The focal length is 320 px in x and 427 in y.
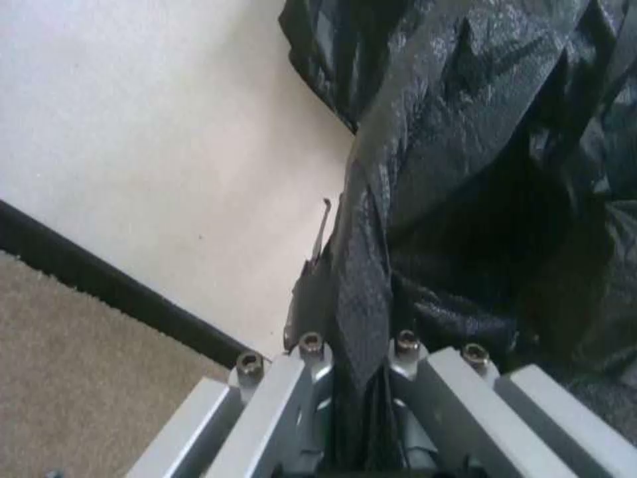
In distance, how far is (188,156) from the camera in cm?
39.6

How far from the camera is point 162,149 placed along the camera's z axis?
1.266 ft

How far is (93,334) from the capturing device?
44.9 cm

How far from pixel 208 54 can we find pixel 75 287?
0.32 m

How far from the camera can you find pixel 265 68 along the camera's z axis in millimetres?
356

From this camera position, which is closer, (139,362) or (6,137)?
(6,137)

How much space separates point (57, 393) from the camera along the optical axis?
1.279ft

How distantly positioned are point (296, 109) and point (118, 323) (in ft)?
1.19

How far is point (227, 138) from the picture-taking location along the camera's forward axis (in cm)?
39.2

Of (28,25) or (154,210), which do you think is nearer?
(28,25)

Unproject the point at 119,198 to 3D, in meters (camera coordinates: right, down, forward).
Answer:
(-0.257, -0.045, 0.409)

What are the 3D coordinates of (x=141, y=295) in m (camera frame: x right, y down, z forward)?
(-0.274, 0.058, 0.491)

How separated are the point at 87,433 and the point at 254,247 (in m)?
0.27

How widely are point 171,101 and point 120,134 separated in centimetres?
6.9

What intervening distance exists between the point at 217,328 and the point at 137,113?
0.31 metres

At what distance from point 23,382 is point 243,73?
36.8 centimetres

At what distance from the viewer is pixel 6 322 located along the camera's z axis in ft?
1.24

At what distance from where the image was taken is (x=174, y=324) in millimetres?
531

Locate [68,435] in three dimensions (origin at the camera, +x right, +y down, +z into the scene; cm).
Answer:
(-30.1, 17.0, 38.2)

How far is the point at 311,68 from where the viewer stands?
30.4cm
